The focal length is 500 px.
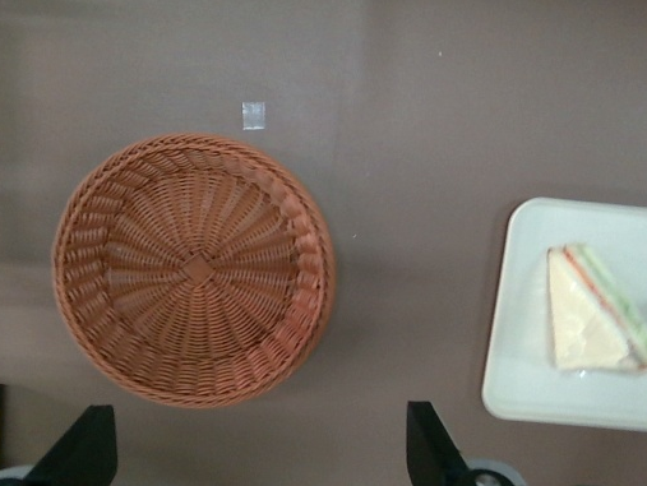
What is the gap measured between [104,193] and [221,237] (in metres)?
0.13

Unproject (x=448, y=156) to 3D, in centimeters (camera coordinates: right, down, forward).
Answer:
(14.1, -9.9, 56.8)

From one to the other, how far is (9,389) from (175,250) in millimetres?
271

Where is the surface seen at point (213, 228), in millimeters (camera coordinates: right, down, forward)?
(-123, -16, 548)

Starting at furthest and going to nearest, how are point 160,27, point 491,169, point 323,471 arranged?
point 323,471
point 491,169
point 160,27

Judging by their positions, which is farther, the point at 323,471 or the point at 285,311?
the point at 323,471

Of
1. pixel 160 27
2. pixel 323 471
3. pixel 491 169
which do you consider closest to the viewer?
pixel 160 27

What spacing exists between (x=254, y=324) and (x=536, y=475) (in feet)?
1.31

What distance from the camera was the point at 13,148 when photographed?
53.3 cm

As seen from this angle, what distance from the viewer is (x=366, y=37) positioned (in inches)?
21.33

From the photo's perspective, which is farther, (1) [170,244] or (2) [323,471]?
(2) [323,471]

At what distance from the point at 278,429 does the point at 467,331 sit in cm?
25.6

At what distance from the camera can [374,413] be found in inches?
23.97

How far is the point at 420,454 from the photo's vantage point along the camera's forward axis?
133 millimetres

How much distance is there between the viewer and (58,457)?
11.3 cm

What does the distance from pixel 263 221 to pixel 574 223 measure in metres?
0.36

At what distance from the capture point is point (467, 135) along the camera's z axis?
0.57 meters

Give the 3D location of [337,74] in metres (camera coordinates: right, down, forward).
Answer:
(0.015, -0.187, 0.546)

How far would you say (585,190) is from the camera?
1.916 feet

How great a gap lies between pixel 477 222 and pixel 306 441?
333 mm

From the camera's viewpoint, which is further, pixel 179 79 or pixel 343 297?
pixel 343 297

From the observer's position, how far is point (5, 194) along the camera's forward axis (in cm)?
54.1

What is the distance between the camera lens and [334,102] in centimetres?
55.0
